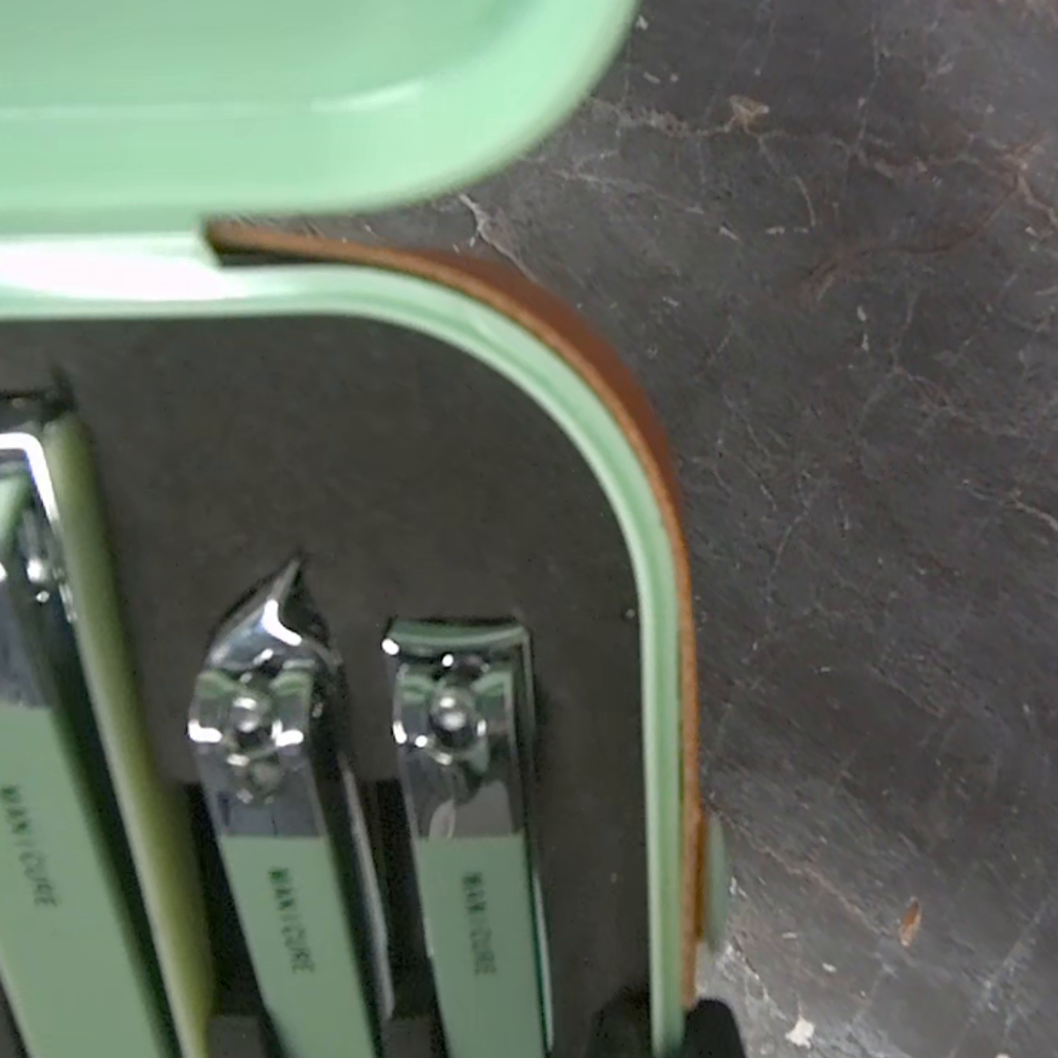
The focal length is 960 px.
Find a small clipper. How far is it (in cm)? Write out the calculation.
Position in the image: (286, 817)
Edge pixels: (218, 853), (363, 825)
Size in pixels = √((363 - 218)² + (853 - 825)²) = 148 px
Real size ≈ 1.3 cm
Depth = focal length · real size / size in pixels = 960 · 1.3 / 148 = 8.4 cm
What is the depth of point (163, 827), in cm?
9.1
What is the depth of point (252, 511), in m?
0.09
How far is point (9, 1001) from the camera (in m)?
0.10
